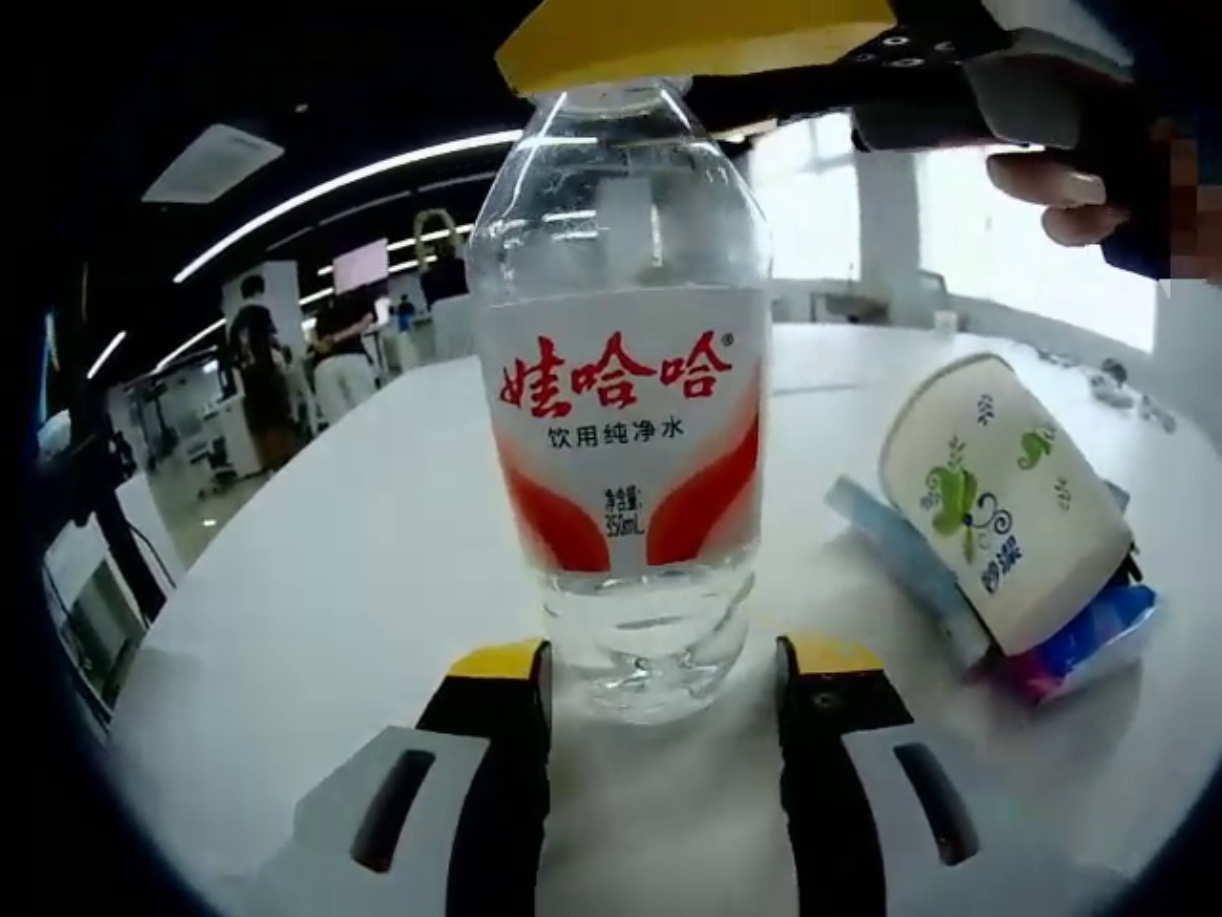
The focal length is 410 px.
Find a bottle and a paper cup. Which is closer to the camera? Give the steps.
Bottle: at (621, 247), depth ≈ 4.8 cm
Paper cup: at (982, 469), depth ≈ 8.3 cm
Depths: 4.8 < 8.3
Closer: bottle
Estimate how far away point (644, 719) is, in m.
0.10
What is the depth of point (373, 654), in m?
0.12
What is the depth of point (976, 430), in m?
0.09
